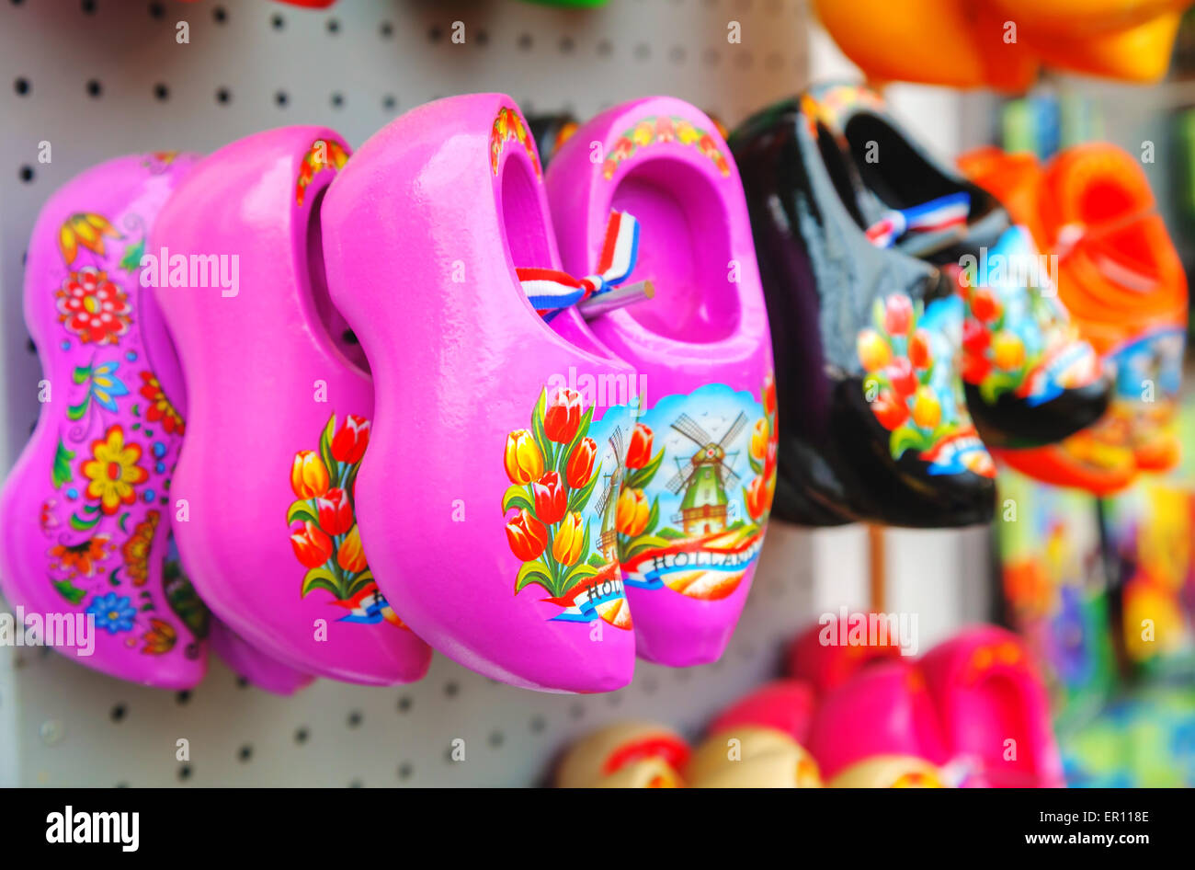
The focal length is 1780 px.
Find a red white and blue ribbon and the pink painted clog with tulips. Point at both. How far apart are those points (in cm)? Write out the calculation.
Red white and blue ribbon: pixel (597, 283), depth ~ 42.3 cm
Pink painted clog with tulips: pixel (481, 404), depth ~ 38.6 cm
Offset across the image ~ 3.9 cm
Depth offset = 42.3 - 38.6 = 3.7 cm
Distance = sqrt(offset across the image**2 + depth offset**2) = sqrt(3.9**2 + 3.7**2) = 5.4 cm
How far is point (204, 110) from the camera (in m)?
0.492
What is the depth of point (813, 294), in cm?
48.0
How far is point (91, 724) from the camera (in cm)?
47.7
